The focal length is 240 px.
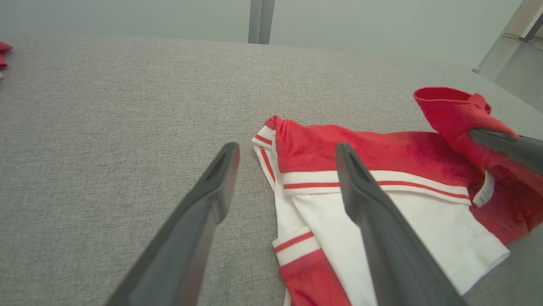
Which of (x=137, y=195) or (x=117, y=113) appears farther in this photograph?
(x=117, y=113)

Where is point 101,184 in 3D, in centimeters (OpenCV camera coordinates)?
(-11.8, 2.2, 17.0)

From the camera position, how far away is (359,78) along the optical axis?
357 millimetres

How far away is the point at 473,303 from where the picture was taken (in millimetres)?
165

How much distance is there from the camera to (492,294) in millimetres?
172

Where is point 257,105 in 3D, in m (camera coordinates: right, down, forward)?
(-0.015, -0.051, 0.260)

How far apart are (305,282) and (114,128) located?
0.627 feet

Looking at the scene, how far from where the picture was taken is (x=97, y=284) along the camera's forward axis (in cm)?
13.5

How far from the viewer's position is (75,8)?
0.541 m

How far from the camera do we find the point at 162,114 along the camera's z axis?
0.227 m

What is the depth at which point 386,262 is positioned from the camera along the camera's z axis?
0.210 ft

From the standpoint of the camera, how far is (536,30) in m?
2.632

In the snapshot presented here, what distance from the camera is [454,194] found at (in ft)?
0.702

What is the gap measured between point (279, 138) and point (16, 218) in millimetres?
184

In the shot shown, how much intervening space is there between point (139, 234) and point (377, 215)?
0.472 ft

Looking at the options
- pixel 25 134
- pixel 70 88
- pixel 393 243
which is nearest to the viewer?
pixel 393 243

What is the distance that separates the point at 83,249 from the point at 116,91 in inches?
6.17

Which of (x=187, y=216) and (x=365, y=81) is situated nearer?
(x=187, y=216)

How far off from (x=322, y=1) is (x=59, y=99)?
2.318ft

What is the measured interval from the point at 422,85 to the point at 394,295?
408 millimetres

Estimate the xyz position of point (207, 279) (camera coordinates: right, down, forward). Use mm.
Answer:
(-37, 74, 146)

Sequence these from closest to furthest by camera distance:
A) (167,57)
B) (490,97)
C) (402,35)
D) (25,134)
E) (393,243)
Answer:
(393,243) < (25,134) < (167,57) < (490,97) < (402,35)

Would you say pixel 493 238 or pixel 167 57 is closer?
pixel 493 238
